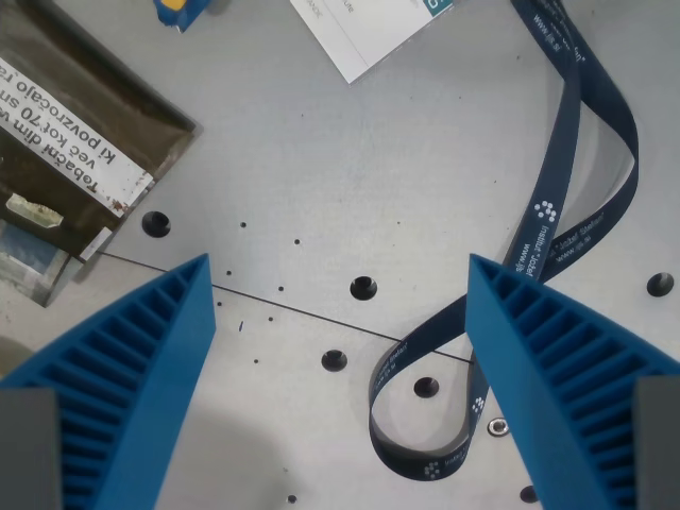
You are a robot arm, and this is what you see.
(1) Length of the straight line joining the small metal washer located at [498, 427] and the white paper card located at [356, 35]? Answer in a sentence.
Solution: The small metal washer located at [498, 427] and the white paper card located at [356, 35] are 29.4 cm apart.
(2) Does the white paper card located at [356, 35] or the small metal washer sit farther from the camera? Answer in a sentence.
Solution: Comparing the small metal washer and the white paper card located at [356, 35], the more distant object is the small metal washer.
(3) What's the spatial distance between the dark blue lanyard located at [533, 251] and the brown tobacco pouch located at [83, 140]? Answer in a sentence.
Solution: As the crow flies, the dark blue lanyard located at [533, 251] to the brown tobacco pouch located at [83, 140] is 28.0 cm.
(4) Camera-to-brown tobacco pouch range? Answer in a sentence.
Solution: The brown tobacco pouch has a depth from the camera of 38.1 cm.
